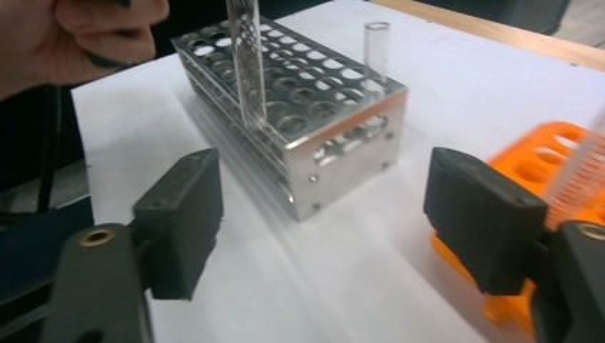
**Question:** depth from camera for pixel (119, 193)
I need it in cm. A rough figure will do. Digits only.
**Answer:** 28

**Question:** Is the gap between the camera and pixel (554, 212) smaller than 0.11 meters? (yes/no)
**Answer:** no

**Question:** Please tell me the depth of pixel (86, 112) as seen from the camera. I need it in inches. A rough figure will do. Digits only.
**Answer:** 15

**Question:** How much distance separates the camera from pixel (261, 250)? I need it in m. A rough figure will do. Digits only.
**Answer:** 0.22

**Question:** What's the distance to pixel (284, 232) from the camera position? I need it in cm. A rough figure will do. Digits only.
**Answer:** 23

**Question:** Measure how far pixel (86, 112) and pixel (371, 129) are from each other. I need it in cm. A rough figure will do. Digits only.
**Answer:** 37

